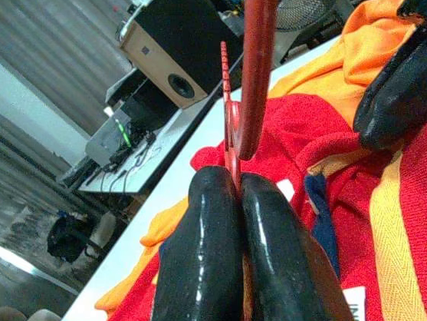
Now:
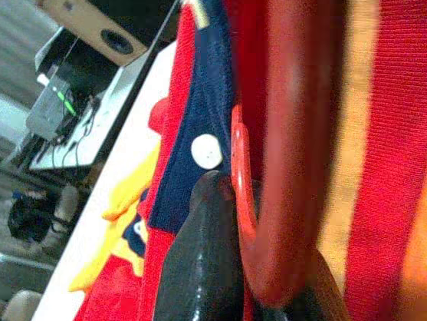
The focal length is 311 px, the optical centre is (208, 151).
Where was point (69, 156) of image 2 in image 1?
[117, 183]
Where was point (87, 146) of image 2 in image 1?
[136, 176]
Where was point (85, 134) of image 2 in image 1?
[136, 165]
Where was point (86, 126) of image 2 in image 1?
[138, 157]
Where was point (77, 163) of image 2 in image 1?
[123, 190]
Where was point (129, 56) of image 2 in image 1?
[189, 100]
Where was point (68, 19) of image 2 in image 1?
[143, 62]
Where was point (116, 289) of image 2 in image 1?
[144, 308]
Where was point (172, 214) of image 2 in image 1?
hidden
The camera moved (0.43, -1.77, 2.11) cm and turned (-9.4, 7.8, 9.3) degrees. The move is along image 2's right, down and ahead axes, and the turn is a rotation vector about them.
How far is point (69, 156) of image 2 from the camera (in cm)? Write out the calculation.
Match in image 1: (117, 183)
Lens distortion: small
Corrected for the turn = (117, 183) rotated by (9.4, -7.8, -9.3) degrees = (72, 151)
Disparity in y = 151 - 156 = -5 px, too small to triangulate
Depth by eye ≈ 107.0 cm
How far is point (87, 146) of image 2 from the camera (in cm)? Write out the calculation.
Match in image 1: (136, 176)
Lens distortion: small
Corrected for the turn = (136, 176) rotated by (9.4, -7.8, -9.3) degrees = (91, 140)
Disparity in y = 140 - 146 = -6 px, too small to triangulate
Depth by eye ≈ 94.4 cm
